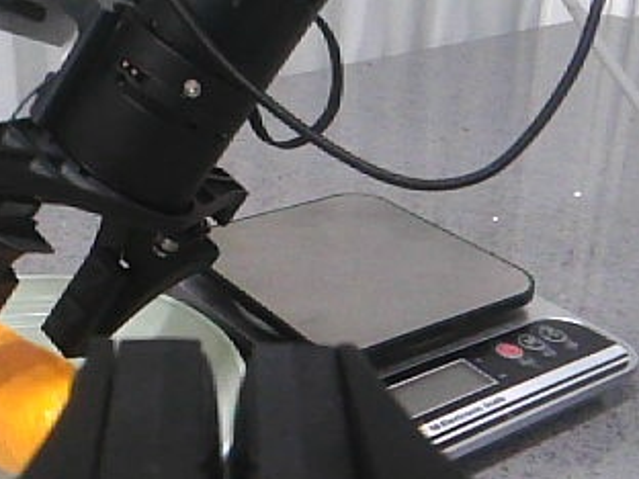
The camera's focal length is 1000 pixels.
Prompt: In three-dimensional space, how far apart are the surface at (156, 277) and the surface at (349, 418)?
Response: Approx. 29.2 centimeters

Prompt: Would you say the surface at (527, 15) or the surface at (84, 285) is farther from the camera?
Response: The surface at (527, 15)

Prompt: The surface at (156, 277) vs the surface at (349, 418): is the first one farther from the camera? Reply YES or NO.
Response: YES

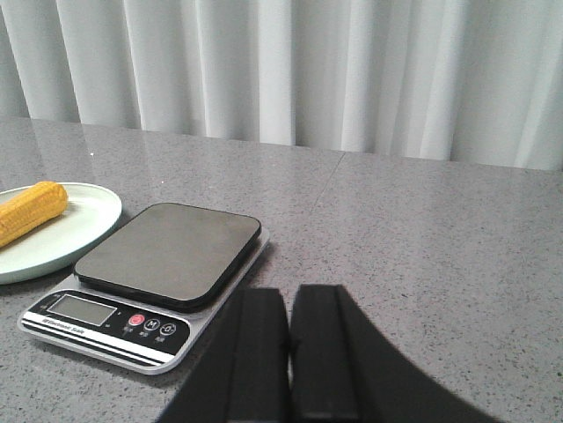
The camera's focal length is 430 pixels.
Prompt: In three-dimensional space, how far apart are the surface at (386, 325) and the surface at (314, 294)?
Response: Approx. 28.8 centimeters

Prompt: Would you say the surface at (314, 294) or the surface at (539, 307) is farther from the camera?
Response: The surface at (539, 307)

Prompt: The surface at (505, 245) vs the surface at (386, 325): is the first one farther from the camera? Reply YES or NO.
Response: YES

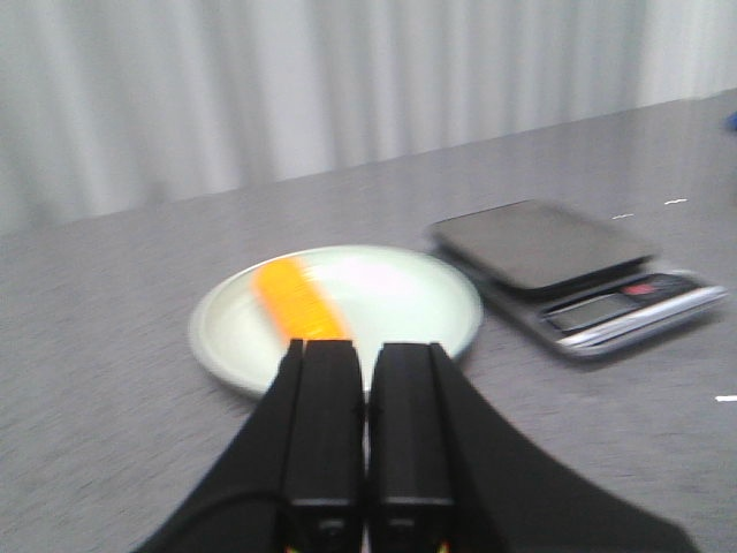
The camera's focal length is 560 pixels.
Prompt: In three-dimensional space, how far apart are the surface at (185, 519) and the surface at (696, 293)?
Response: Approx. 42.2 centimeters

Prompt: Would you say the surface at (507, 171) or the surface at (571, 519) is farther from the camera?
Response: The surface at (507, 171)

Prompt: The surface at (696, 293) vs the surface at (516, 103): is the first one farther from the camera? Reply YES or NO.
Response: NO

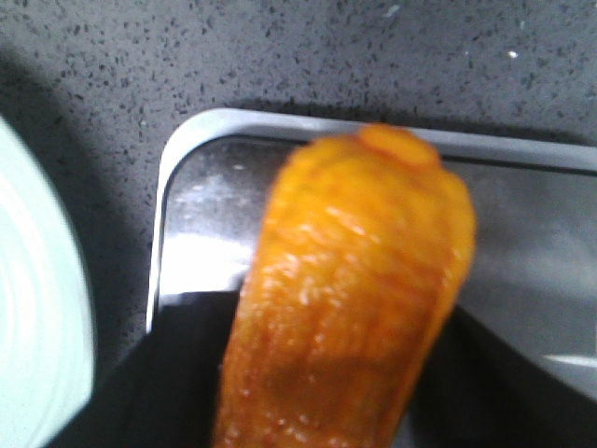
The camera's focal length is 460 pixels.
Prompt: In three-dimensional space, how far apart are the surface at (492, 82) and the surface at (305, 231)?
Response: Approx. 10.3 centimeters

Prompt: Would you say the surface at (492, 82) or the surface at (305, 231) is farther from the camera?
Response: The surface at (492, 82)

Prompt: The surface at (488, 343) vs the surface at (391, 21): is the first one farther from the camera? Reply YES or NO.
Response: NO

